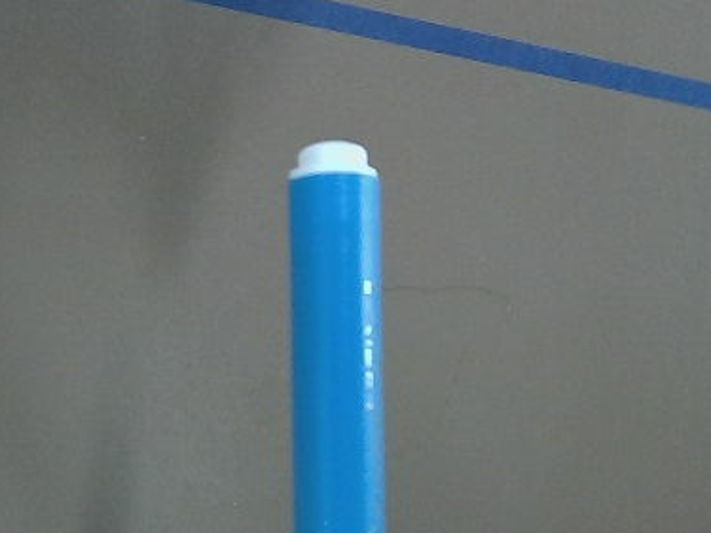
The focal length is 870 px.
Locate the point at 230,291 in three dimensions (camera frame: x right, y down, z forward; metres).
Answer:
(-0.046, 0.009, 0.320)

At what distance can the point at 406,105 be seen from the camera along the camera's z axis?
0.33 metres

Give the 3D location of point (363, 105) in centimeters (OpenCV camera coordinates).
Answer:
(0.3, -5.9, 32.3)

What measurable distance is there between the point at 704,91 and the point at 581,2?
0.211 ft

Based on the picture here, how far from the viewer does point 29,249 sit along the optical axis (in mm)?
297

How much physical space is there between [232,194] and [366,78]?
65 millimetres

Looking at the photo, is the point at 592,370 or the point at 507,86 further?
the point at 592,370

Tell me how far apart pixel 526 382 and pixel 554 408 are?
1.8 centimetres

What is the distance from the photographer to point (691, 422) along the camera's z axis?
0.39 metres

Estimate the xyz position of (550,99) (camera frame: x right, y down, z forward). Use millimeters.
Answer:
(74, -64, 343)

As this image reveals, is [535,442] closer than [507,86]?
No

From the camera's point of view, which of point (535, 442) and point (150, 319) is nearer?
point (150, 319)

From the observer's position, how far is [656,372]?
378mm

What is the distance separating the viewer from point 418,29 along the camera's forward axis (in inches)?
12.72

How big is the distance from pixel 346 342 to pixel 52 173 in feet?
0.63

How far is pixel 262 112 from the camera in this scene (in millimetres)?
313

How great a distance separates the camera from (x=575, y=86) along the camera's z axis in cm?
34.5

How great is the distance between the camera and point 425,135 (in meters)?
0.33

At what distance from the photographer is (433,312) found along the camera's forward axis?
345 mm

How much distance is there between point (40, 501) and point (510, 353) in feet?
0.62

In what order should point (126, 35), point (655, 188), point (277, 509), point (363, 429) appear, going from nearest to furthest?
point (363, 429) → point (126, 35) → point (277, 509) → point (655, 188)

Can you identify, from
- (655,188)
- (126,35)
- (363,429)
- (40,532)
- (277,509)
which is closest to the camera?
(363,429)
